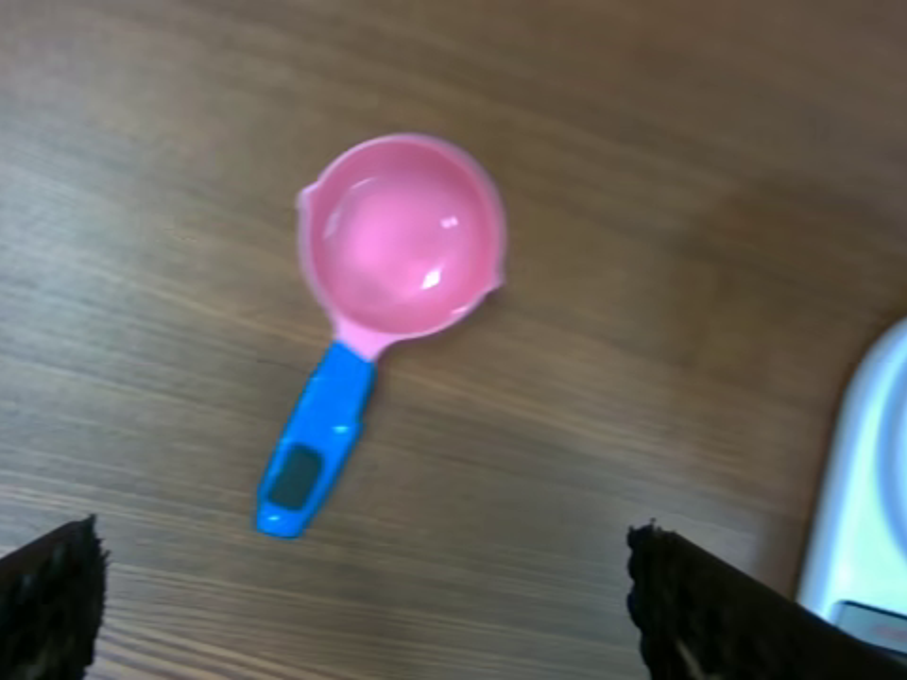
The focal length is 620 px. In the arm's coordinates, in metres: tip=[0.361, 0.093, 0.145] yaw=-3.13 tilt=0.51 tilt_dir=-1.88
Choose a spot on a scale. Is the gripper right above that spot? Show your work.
Scale: pixel (892, 573)
Spot straight below the gripper: (312, 440)
Gap right in the image ≈ 0.265 m
Gap up in the image ≈ -0.065 m
Image right, in the arm's axes = (cos(yaw), sin(yaw)) = (cos(-3.13), sin(-3.13)) = (-1.000, -0.012)
Image up, in the arm's axes = (-sin(yaw), cos(yaw)) = (0.012, -1.000)
Move = gap right * image right + gap up * image up = 0.265 * (-1.000, -0.012) + (-0.065) * (0.012, -1.000) = (-0.266, 0.062) m
New position = tip + move = (0.361, 0.093) + (-0.266, 0.062) = (0.095, 0.155) m
Distance to move = sqrt((-0.266)^2 + 0.062^2) = 0.273 m
Lined up (within 0.02 m)? 0.273 >= 0.02, so no
